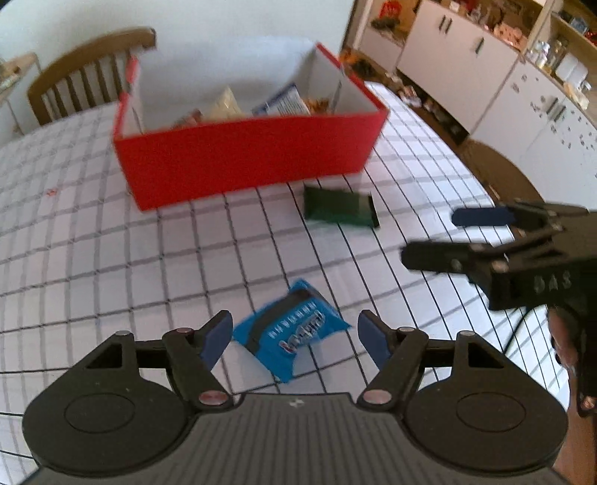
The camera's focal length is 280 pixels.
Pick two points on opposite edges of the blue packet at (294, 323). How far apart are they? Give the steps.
Physical size ≈ 7.4 cm
Edges: (256, 358), (324, 298)
Apparent size = √((324 - 256)² + (358 - 298)²) = 91 px
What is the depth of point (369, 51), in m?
2.285
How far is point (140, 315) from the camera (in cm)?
22.4
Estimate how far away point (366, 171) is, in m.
0.367
